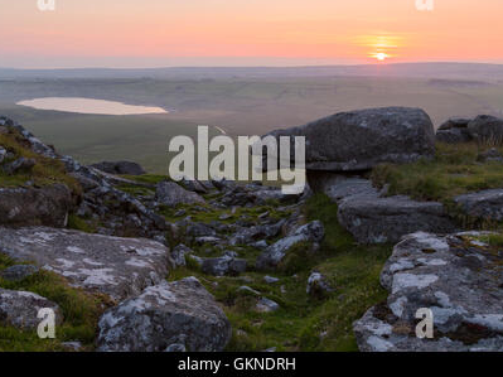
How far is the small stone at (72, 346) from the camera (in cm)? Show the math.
Endpoints: (61, 345), (81, 346)
Actual size ≈ 37.9 cm
Size in pixels = √((81 - 61)² + (346 - 345)²) = 20 px
Focal length ≈ 430 px
Depth = focal length · actual size / size in pixels = 430 · 37.9 / 20 = 814.9 cm
